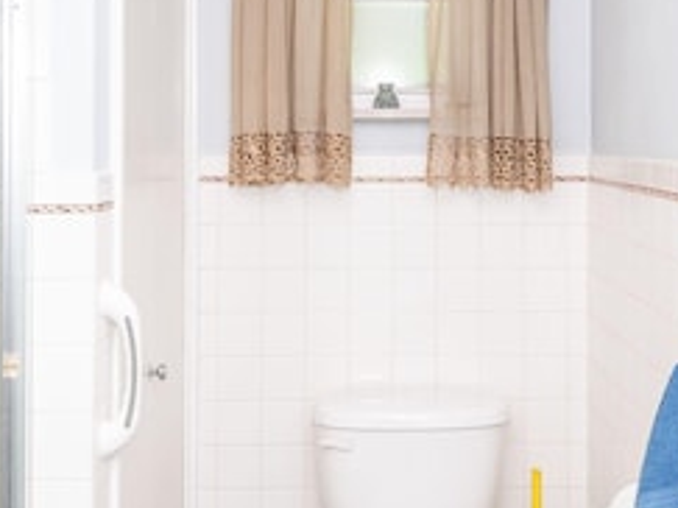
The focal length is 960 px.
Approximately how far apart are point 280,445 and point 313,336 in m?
0.29

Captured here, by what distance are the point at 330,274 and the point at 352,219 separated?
0.50 ft

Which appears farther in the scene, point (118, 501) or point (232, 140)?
point (232, 140)

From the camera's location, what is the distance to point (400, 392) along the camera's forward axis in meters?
2.38

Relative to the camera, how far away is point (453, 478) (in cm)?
222

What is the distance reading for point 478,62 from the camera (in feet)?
7.69

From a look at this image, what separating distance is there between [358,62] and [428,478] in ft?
3.43

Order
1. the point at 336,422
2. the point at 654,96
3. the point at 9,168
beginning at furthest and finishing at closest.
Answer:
the point at 336,422, the point at 654,96, the point at 9,168

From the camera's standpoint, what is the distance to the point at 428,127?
2.42 m

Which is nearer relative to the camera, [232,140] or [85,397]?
[85,397]

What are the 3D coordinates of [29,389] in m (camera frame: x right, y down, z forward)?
(-0.52, 0.23, 1.64)

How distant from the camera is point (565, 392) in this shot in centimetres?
244

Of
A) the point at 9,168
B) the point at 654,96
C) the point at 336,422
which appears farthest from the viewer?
the point at 336,422

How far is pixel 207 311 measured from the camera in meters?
2.45

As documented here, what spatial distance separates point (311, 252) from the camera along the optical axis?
2443 millimetres

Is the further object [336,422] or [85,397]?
[336,422]

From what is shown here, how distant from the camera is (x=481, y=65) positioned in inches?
92.3

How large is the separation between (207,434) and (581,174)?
1164mm

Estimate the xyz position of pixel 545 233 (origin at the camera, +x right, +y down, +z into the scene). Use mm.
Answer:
(528, -55, 2430)

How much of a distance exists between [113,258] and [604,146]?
121cm

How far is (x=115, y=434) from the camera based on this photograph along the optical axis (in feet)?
5.57

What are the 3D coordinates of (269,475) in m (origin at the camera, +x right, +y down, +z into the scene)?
(-0.18, 0.56, 2.46)

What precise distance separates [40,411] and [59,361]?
9cm
